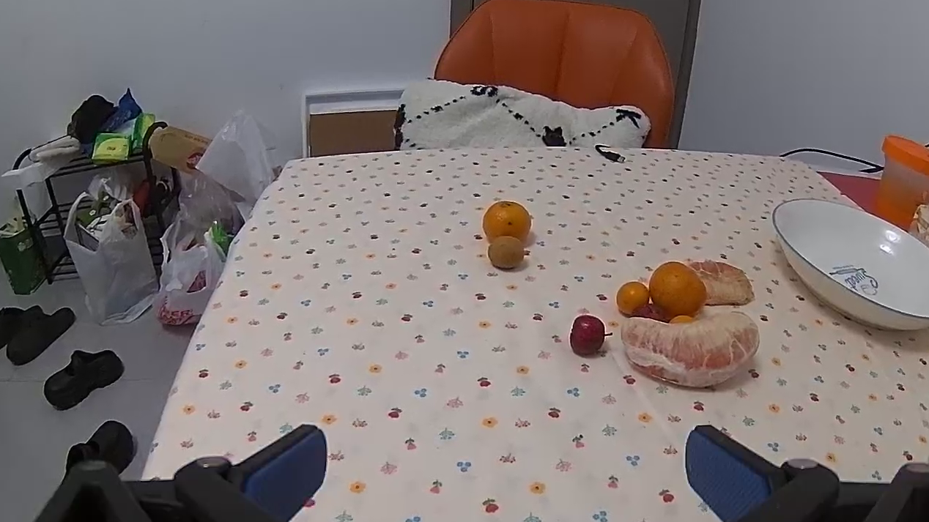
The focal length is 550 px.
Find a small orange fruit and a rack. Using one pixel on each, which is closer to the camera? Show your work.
Small orange fruit: pixel (675, 285), depth ≈ 34.4 cm
Rack: pixel (47, 230), depth ≈ 146.2 cm
Depths: 34.4 < 146.2
Closer: small orange fruit
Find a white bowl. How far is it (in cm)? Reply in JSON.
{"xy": [870, 269], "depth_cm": 43.6}
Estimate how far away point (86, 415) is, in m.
1.079
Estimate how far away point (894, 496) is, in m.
0.074
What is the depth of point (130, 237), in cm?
129.0
